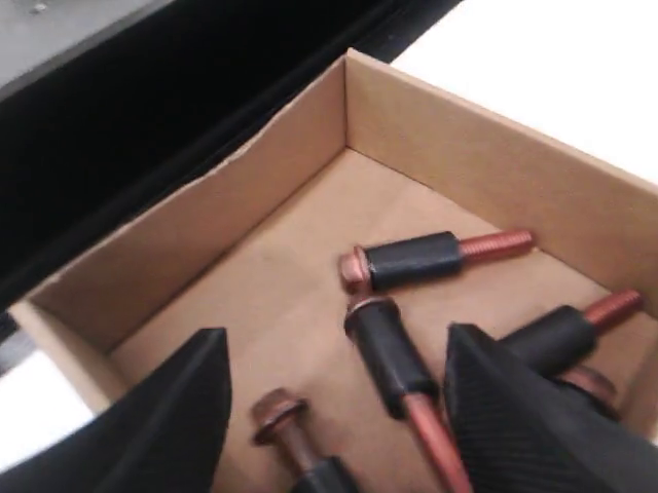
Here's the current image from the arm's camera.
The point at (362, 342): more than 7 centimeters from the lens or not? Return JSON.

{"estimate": true}

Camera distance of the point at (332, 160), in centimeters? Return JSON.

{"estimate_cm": 22.7}

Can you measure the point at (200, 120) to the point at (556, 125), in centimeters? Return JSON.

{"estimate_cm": 17.4}

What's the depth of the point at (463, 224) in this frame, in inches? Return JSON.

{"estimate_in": 8.1}

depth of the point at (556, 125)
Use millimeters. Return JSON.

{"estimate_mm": 239}

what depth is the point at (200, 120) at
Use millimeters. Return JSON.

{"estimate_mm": 262}

